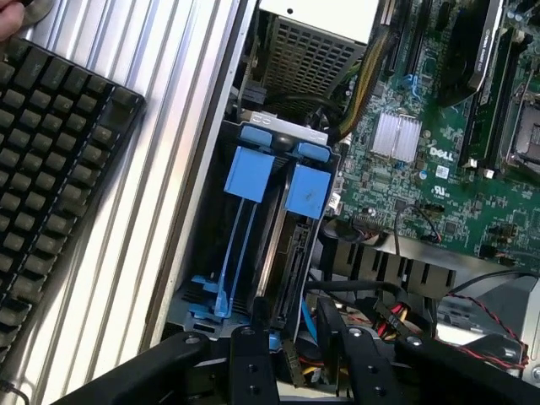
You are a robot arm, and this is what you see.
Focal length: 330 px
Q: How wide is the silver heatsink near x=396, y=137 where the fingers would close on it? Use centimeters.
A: 4.2
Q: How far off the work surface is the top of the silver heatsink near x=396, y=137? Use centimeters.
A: 2.5
